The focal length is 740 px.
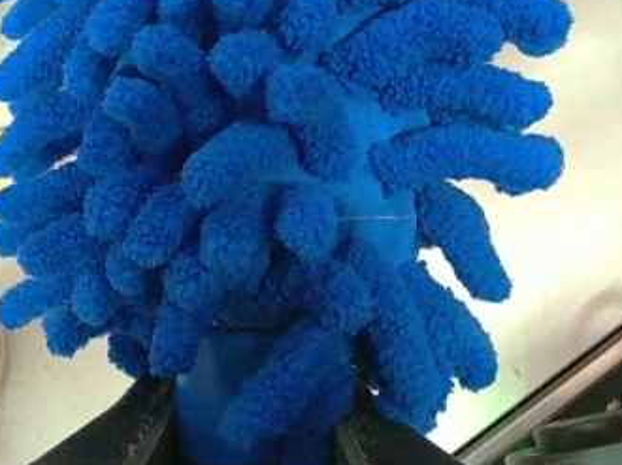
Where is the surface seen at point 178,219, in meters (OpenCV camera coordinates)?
(-0.018, -0.002, 0.100)

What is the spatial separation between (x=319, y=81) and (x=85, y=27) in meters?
0.035

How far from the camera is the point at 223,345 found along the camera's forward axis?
10.4 centimetres

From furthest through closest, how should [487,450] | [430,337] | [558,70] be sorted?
[558,70]
[487,450]
[430,337]

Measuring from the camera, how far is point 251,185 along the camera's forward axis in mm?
101

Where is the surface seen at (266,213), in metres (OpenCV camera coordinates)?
(-0.006, -0.002, 0.102)

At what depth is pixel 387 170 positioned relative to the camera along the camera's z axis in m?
0.107

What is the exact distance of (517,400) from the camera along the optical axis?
1.351 feet

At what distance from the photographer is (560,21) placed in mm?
110

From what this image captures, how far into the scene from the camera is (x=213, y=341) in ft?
0.341

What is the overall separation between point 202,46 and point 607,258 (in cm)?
38.2

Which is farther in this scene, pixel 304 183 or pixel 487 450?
pixel 487 450

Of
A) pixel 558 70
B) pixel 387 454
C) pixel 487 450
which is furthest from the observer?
pixel 558 70

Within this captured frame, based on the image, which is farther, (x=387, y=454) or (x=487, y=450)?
(x=487, y=450)

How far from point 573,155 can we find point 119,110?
0.397 m

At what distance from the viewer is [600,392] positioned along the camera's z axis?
40.6 centimetres

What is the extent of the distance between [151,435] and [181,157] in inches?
1.53

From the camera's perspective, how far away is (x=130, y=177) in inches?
4.10

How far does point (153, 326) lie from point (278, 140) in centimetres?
3.4

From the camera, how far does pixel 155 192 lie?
0.337ft

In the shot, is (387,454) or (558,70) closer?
(387,454)

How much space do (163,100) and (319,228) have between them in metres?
0.028

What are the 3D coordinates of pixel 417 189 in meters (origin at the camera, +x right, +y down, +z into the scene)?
(0.016, -0.007, 0.117)
